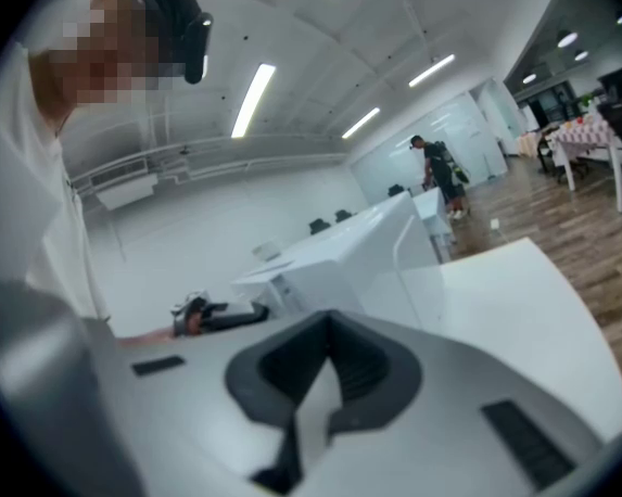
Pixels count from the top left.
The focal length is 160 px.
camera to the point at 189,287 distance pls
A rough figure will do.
251 cm
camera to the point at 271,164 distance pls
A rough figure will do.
350 cm
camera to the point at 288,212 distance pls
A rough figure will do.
382 cm
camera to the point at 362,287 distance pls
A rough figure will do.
13 cm
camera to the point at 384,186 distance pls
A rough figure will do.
470 cm
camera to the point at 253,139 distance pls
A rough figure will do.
327 cm
